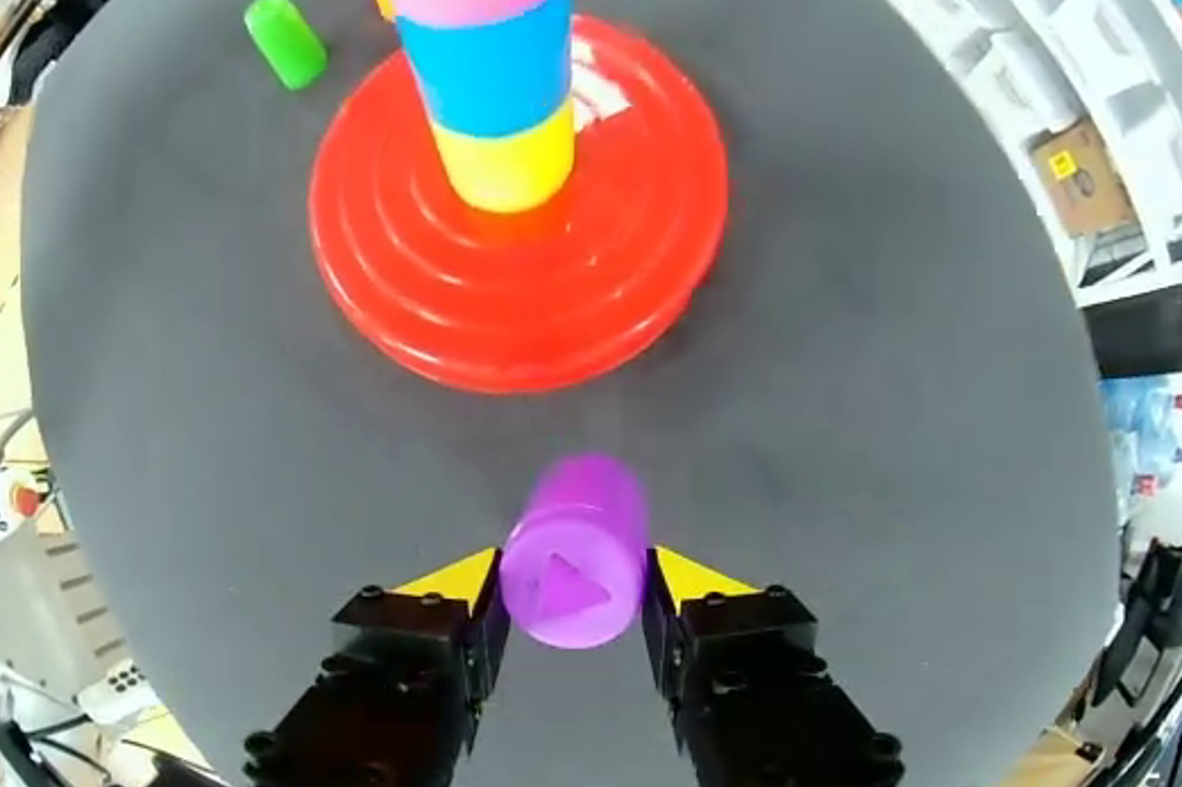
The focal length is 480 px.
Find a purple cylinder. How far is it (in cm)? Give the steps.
Location: (570, 568)
Opposite edges: (504, 544), (644, 557)
Apparent span = √((644 - 504)² + (557 - 544)²) = 141 px
Real span ≈ 3.0 cm
Distance from the camera = focal length × real span / apparent span = 480 × 3.0 / 141 = 10.2 cm
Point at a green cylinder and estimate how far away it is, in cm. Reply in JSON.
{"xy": [289, 44], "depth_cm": 15.1}
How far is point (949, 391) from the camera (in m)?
0.187
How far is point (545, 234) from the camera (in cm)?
16.1
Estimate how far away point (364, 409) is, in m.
0.176
